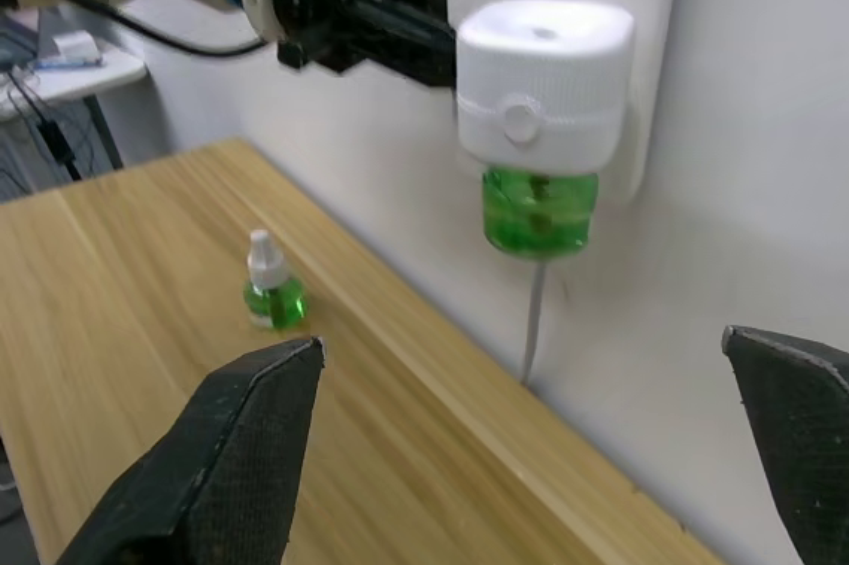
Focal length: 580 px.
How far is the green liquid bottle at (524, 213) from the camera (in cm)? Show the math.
Physical span ~ 4.1 cm
Endpoints: (484, 210), (590, 219)
Span in the image = sqrt((590 - 484)**2 + (219 - 210)**2) = 106 px
Depth = focal length * physical span / span in the image = 580 * 4.1 / 106 = 22.4 cm
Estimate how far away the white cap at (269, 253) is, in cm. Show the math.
Physical span ~ 4.1 cm
Endpoints: (269, 233), (269, 288)
Span in the image = 288 - 233 = 55 px
Depth = focal length * physical span / span in the image = 580 * 4.1 / 55 = 43.2 cm
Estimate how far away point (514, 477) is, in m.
0.357
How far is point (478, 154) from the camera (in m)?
0.204
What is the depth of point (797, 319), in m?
0.243
